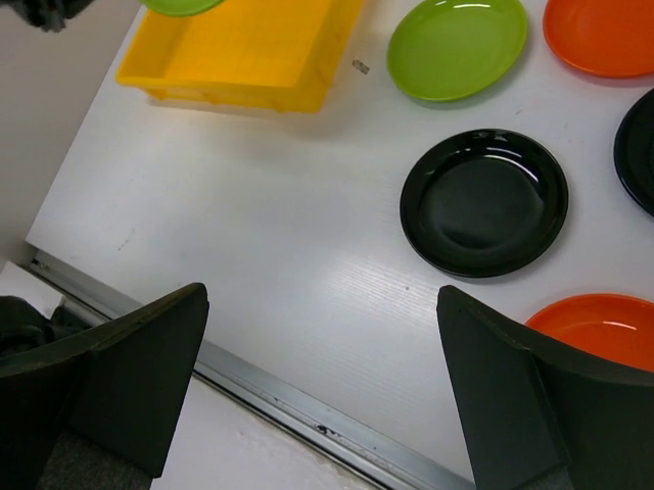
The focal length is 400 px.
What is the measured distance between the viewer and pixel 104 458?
0.09 metres

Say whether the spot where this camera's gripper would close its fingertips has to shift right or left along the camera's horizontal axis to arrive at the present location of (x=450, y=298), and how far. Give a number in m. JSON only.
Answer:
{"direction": "right", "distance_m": 0.044}

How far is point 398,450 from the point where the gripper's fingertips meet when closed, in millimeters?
276

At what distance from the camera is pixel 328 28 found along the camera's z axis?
0.47m

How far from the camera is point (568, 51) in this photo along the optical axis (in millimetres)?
392

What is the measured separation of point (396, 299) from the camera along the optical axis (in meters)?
0.40

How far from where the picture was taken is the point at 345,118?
0.49 m

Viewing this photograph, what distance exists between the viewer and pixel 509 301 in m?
0.36

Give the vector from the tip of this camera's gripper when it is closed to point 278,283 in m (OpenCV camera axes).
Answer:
(-0.060, 0.028, 0.313)

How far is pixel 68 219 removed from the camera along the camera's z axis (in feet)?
2.20

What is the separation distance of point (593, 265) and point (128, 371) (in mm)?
361

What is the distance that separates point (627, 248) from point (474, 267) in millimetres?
123

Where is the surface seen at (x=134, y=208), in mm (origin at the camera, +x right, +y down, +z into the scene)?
(-308, -51, 608)

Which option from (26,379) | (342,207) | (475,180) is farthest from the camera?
(342,207)

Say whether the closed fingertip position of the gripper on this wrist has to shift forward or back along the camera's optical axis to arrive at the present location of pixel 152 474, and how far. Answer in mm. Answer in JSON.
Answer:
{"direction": "back", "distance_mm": 42}

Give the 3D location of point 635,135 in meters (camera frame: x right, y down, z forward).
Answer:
(0.256, -0.091, 0.339)

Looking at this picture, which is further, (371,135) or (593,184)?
(371,135)

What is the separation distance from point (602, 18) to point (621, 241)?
0.23m

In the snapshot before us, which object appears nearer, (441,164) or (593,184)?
(593,184)

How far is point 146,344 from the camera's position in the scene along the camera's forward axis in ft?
0.34

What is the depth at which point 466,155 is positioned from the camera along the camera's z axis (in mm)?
407

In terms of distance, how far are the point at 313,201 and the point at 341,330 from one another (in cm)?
15.5

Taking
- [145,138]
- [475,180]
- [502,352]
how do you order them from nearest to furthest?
[502,352]
[475,180]
[145,138]

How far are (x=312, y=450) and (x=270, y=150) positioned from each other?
14.05 inches

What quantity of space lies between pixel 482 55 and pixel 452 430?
1.250 feet

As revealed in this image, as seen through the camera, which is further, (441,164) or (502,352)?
(441,164)

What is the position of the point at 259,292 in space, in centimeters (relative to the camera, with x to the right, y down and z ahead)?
(-9.0, 5.9, 47.0)
